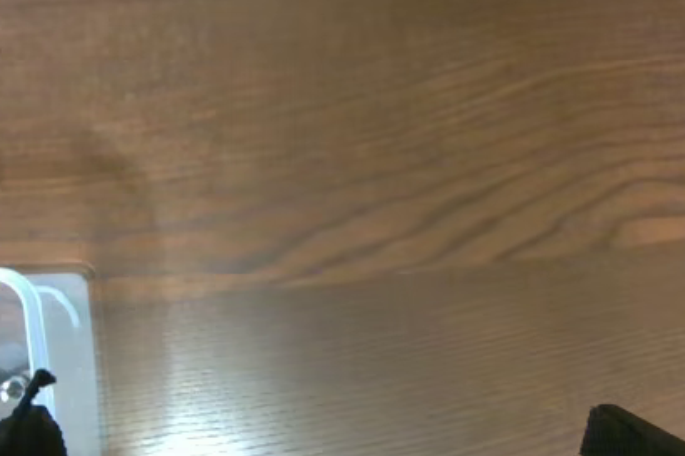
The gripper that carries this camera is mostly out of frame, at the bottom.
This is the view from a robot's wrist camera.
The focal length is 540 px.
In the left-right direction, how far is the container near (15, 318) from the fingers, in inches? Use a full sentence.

Lining my fingers up with the container near (15, 318) takes a sideways move of 7.8 in left.

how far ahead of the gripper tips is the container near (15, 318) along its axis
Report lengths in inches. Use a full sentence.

The fingertips would draw even with the container near (15, 318) after a forward move of 8.9 in.

